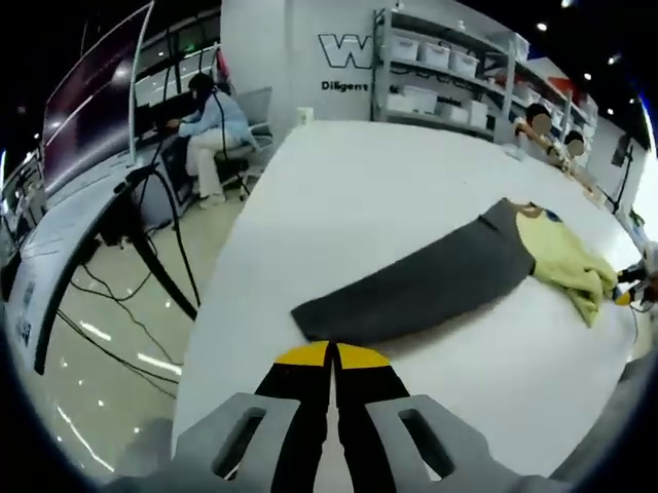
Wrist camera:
camera to point column 417, row 329 distance pls
I need it in centimeters. A rough figure will do. Answer in JSON.
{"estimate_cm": 18}
Find the distance between point column 226, row 371 and the camera. I need it in centimeters. A rough figure will do. Answer in JSON.
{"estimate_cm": 15}
Along the viewing direction, how far away is point column 207, row 225, in centimeters? A rough figure will do. Answer in JSON.
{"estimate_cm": 154}
What's the straight distance from point column 417, row 329 over to point column 247, row 308, in centimeters? A rough figure will do. Answer in JSON.
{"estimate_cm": 16}
Point column 501, row 139 is how far from point column 450, row 76, in centimeters? A rough figure will do. Answer in JSON.
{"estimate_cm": 103}
